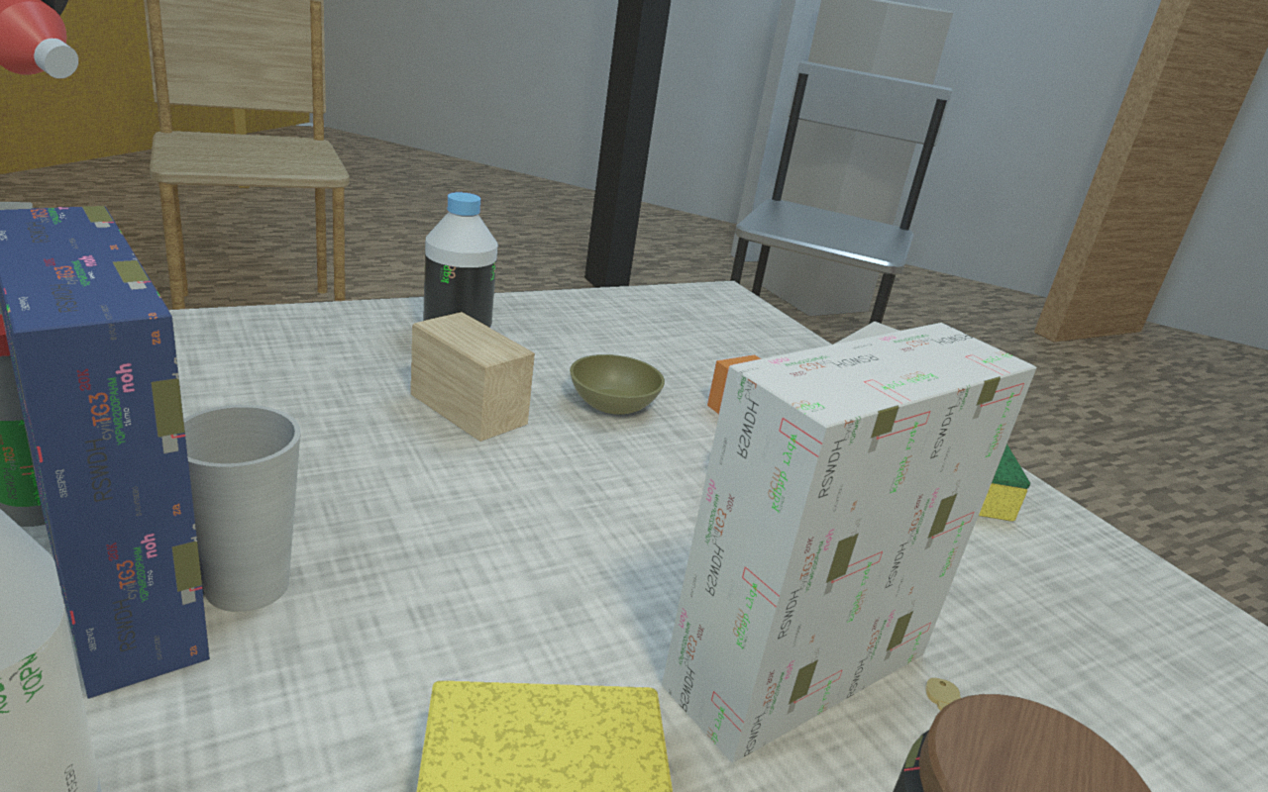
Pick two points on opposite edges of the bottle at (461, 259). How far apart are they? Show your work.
Physical size ≈ 6.5 cm
Endpoints: (425, 257), (496, 261)
Size in the image = √((496 − 425)² + (261 − 257)²) = 71 px
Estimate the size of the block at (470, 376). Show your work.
Physical size ≈ 11.1 cm
Endpoints: (412, 344), (528, 408)
Size in the image = √((528 − 412)² + (408 − 344)²) = 132 px
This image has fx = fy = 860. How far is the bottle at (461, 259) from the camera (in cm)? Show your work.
Distance = focal length × physical size ÷ size in the image = 860 × 6.5 ÷ 71 = 78.7 cm
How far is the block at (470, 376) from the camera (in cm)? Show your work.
Distance = focal length × physical size ÷ size in the image = 860 × 11.1 ÷ 132 = 72.3 cm
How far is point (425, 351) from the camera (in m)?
0.712
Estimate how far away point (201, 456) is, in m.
0.486
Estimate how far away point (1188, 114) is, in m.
2.923
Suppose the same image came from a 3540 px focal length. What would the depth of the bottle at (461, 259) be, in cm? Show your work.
Distance = focal length × physical size ÷ size in the image = 3540 × 6.5 ÷ 71 = 324.1 cm
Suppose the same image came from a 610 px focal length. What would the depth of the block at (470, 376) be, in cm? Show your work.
Distance = focal length × physical size ÷ size in the image = 610 × 11.1 ÷ 132 = 51.3 cm
